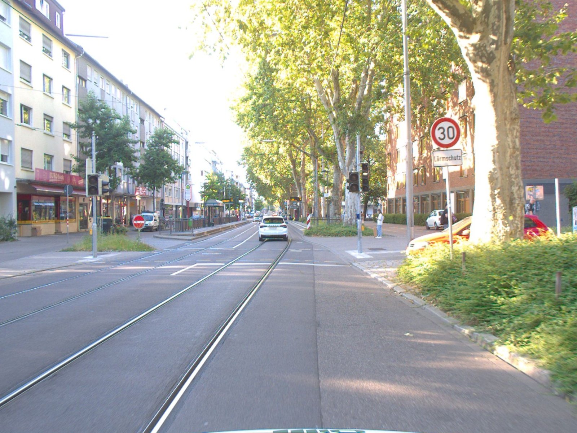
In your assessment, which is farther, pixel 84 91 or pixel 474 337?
pixel 84 91

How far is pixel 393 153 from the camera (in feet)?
255

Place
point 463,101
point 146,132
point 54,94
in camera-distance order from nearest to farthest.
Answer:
point 54,94
point 463,101
point 146,132

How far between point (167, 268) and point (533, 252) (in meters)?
11.4

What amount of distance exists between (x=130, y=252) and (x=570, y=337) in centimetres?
2188

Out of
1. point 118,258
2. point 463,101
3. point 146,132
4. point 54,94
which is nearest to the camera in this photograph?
point 118,258

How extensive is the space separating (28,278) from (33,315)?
6685 mm

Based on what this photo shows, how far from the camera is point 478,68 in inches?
495

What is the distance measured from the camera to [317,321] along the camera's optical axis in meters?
8.49

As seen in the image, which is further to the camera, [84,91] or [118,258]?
[84,91]

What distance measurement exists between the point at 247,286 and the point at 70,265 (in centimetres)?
921

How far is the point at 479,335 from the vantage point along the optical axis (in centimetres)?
739

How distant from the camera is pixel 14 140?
3744 centimetres

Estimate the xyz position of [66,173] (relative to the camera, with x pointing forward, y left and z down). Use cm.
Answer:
(4736, 1808, -335)

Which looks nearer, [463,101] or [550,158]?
[550,158]

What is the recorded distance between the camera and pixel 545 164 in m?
39.4

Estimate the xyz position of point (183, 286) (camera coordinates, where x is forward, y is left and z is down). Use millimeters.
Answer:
(12790, 2319, 1462)

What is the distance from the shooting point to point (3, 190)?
35696 mm

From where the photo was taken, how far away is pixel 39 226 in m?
41.5

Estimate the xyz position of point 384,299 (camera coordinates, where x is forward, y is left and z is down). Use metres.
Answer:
(10.98, -1.81, 1.48)

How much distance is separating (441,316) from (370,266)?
8.43 meters

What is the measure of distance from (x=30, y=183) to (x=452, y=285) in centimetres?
3484

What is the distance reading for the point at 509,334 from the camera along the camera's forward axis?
710 cm
